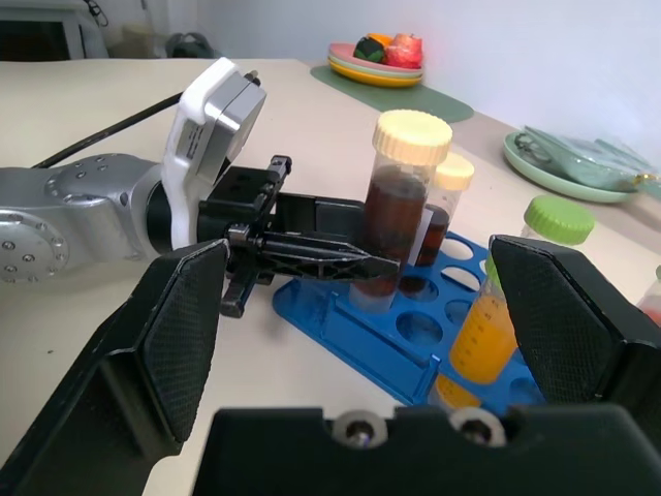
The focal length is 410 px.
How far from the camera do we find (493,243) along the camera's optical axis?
104mm

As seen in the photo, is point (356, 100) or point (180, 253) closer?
point (180, 253)

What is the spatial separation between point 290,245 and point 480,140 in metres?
0.530

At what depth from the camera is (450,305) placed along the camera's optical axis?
10.32 inches

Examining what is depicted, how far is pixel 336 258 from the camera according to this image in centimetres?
20.0

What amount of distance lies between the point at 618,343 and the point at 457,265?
0.765ft

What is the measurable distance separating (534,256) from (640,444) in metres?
0.045

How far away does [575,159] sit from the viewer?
0.491 m

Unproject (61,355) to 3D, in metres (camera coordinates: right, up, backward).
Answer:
(-0.153, -0.061, -0.232)

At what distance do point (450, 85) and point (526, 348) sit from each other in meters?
0.797

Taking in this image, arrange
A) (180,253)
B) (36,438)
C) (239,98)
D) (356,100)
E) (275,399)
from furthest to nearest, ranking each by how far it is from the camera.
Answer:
(356,100) > (275,399) > (239,98) > (180,253) > (36,438)

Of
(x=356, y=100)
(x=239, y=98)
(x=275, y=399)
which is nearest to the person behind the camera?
(x=239, y=98)

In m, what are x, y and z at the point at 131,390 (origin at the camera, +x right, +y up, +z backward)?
(-0.030, -0.022, -0.063)

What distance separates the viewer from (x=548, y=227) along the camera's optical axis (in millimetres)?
212

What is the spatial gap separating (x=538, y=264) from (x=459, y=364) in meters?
0.143

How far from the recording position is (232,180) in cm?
22.8

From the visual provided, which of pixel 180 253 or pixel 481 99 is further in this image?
pixel 481 99

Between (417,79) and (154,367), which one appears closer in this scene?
(154,367)

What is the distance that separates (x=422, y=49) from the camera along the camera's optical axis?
80.6cm

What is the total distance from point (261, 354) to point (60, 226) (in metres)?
0.134

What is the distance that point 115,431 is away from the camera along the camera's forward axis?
0.061 metres

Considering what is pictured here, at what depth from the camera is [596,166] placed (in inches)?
18.98

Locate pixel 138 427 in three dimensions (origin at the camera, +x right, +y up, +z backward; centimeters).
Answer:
(-3.0, -2.9, -6.5)
